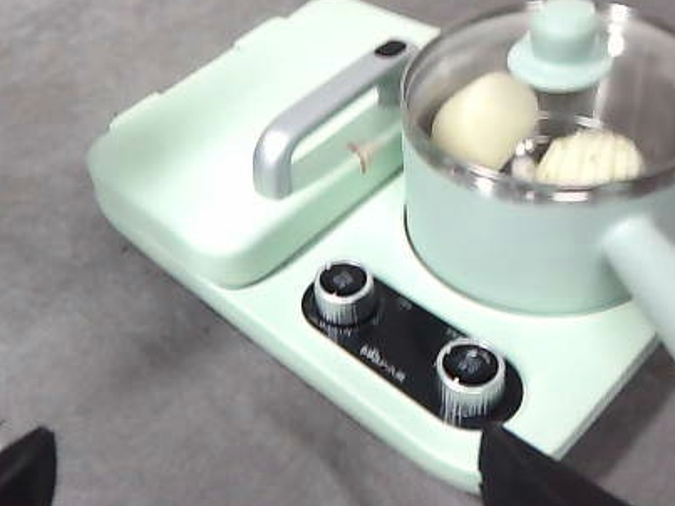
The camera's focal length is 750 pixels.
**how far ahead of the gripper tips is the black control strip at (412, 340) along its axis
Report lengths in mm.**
Approx. 258 mm.

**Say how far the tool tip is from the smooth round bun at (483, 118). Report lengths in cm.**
Approx. 33.4 cm.

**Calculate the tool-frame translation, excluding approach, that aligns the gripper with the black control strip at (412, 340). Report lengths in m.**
0.078 m to the right, 0.110 m down.

